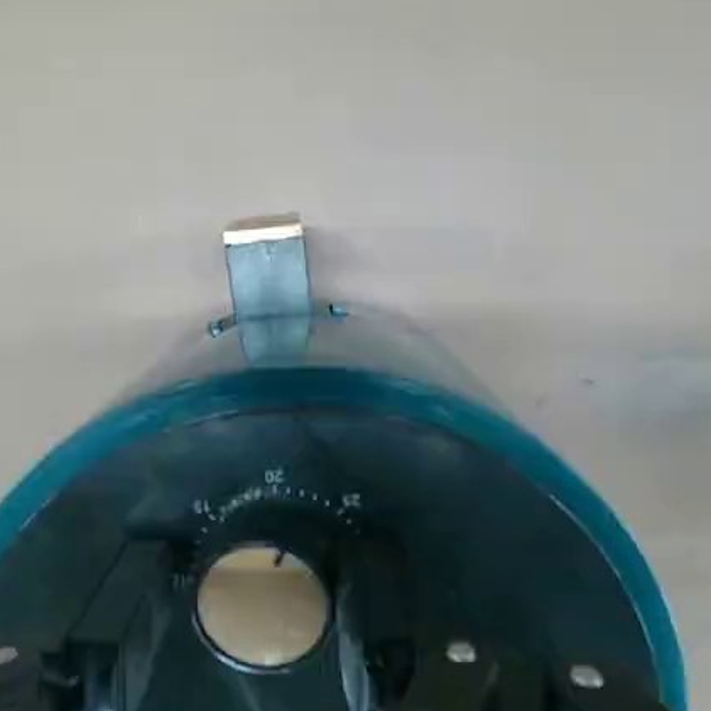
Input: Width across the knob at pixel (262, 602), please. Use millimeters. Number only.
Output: 29
